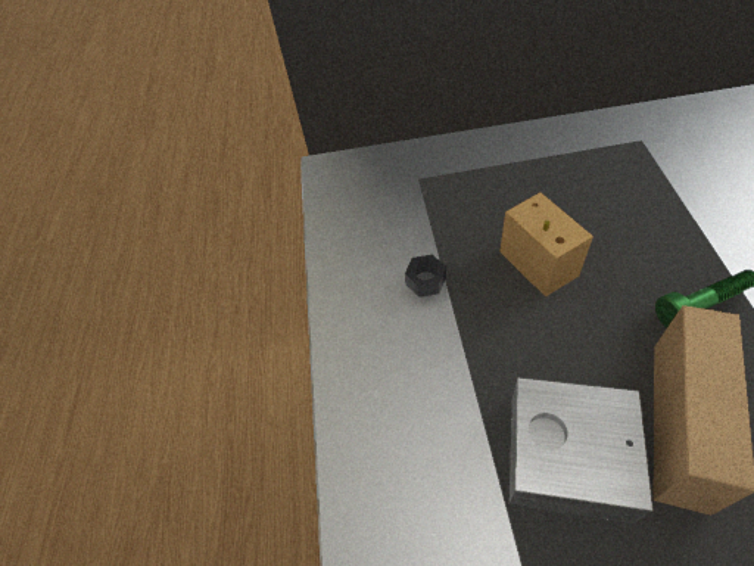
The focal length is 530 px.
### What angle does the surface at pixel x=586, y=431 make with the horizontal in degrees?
Roughly 0°.

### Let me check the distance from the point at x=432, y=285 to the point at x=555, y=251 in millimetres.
Roughly 104 millimeters.

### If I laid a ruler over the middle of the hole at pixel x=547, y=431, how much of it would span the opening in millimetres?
Roughly 25 millimeters.

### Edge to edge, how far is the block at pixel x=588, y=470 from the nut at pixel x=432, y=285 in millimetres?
Roughly 112 millimeters.

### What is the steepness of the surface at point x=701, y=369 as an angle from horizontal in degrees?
Roughly 0°.

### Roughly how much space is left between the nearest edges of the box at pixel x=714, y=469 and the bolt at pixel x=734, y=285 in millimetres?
Roughly 12 millimeters.

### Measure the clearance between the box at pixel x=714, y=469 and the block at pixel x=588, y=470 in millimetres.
Roughly 13 millimeters.

